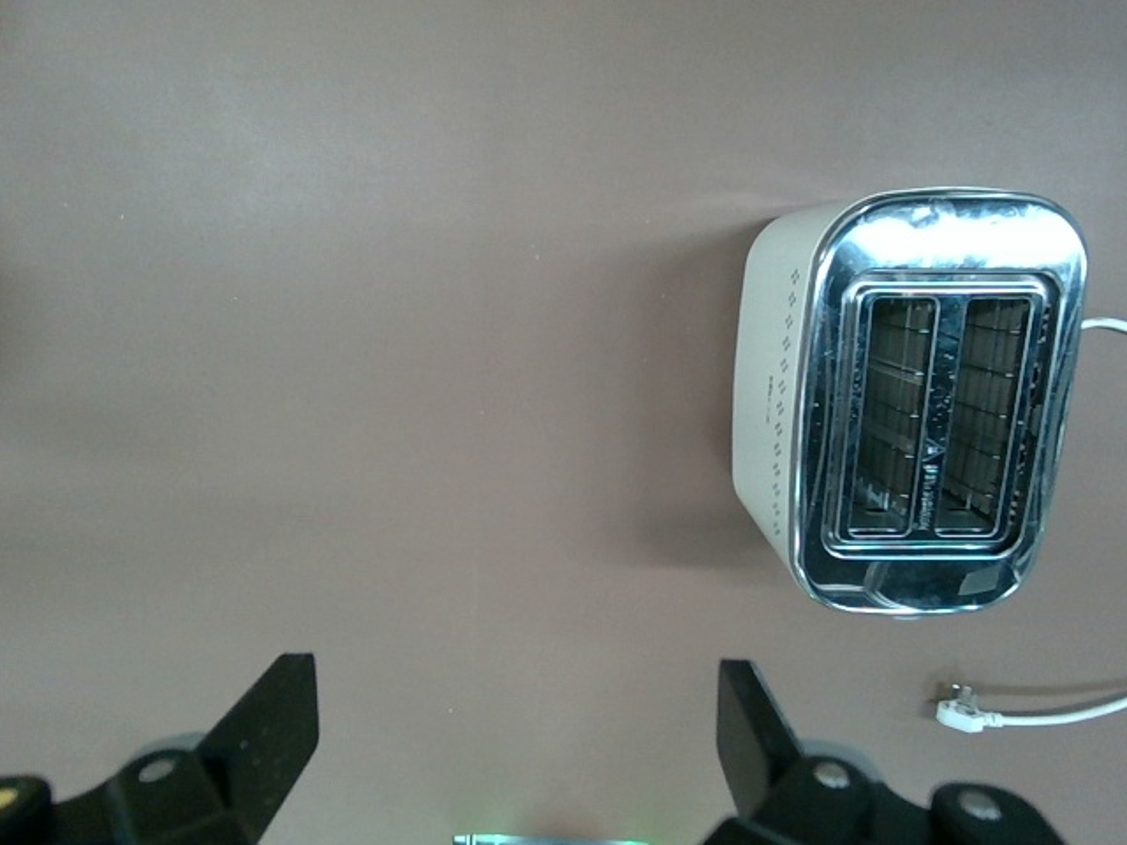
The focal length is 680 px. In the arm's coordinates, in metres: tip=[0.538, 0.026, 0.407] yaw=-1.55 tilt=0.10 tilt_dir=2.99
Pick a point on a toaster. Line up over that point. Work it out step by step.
Toaster: pixel (909, 338)
Spot straight below the gripper: (558, 393)
Offset right in the picture: about 0.209 m
Offset up in the picture: about 0.058 m
Picture right, in the arm's axes = (cos(yaw), sin(yaw)) = (cos(-1.55), sin(-1.55)) = (0.021, -1.000)
Picture up, in the arm's axes = (-sin(yaw), cos(yaw)) = (1.000, 0.021)
Move = offset right * picture right + offset up * picture up = 0.209 * (0.021, -1.000) + 0.058 * (1.000, 0.021) = (0.062, -0.208) m
New position = tip + move = (0.538, 0.026) + (0.062, -0.208) = (0.600, -0.182) m
Distance to move = sqrt(0.062^2 + (-0.208)^2) = 0.217 m
Lined up before moving (within 0.02 m)? 0.217 >= 0.02, so no
